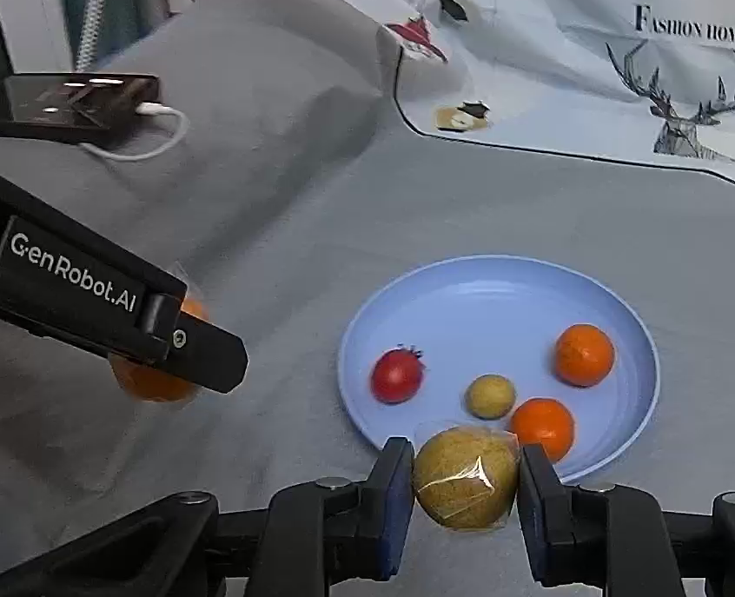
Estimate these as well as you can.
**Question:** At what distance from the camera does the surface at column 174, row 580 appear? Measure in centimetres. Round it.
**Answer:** About 7 centimetres.

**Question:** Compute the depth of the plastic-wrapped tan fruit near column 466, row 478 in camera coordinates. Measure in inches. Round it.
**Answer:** Estimated at 5 inches.

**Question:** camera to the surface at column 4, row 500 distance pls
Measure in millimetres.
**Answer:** Approximately 314 millimetres.

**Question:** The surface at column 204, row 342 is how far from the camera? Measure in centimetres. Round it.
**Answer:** 17 centimetres from the camera.

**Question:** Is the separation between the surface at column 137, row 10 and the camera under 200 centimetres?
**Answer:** Yes

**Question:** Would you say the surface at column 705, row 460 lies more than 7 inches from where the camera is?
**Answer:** Yes

